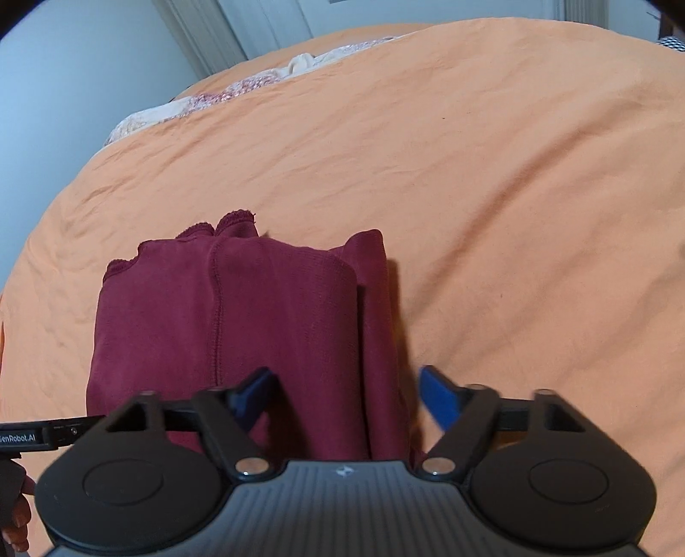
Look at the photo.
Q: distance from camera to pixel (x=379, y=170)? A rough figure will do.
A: The depth is 26 centimeters.
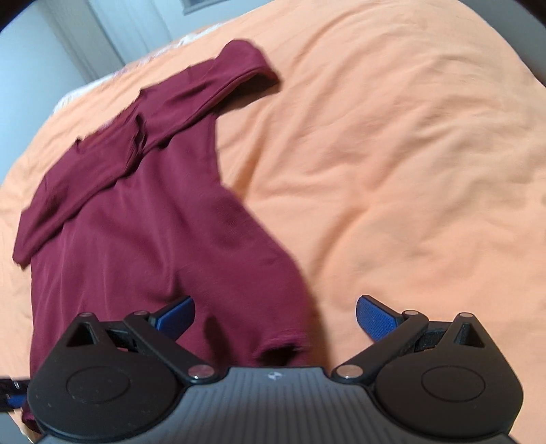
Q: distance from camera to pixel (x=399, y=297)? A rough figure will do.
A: The depth is 15 centimeters.
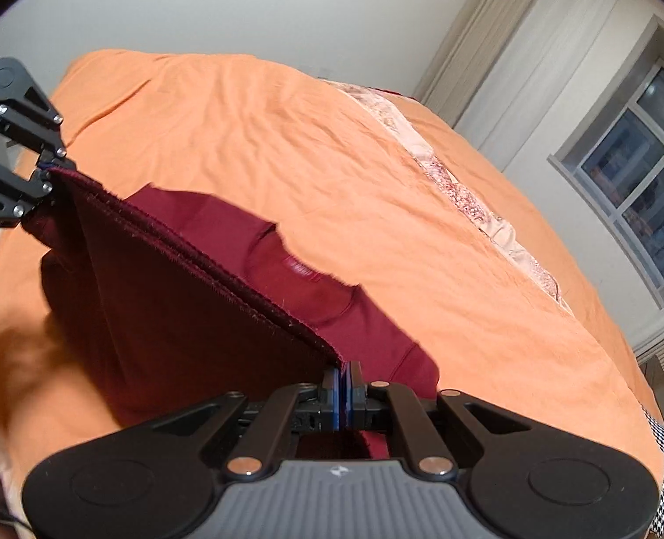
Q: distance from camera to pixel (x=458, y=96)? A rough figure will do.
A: The depth is 214 centimeters.
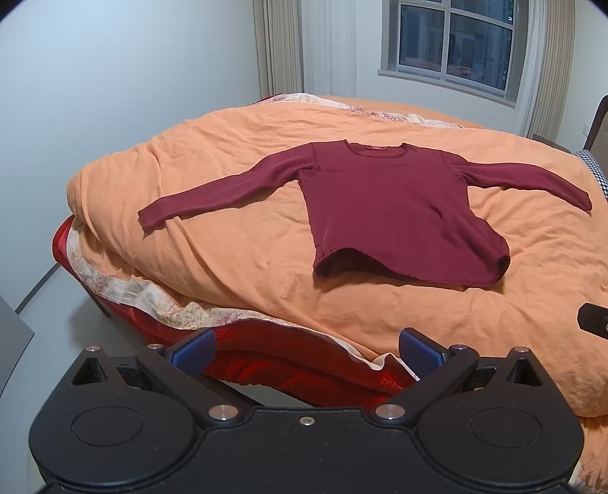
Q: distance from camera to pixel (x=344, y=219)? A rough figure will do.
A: The depth is 55 centimeters.
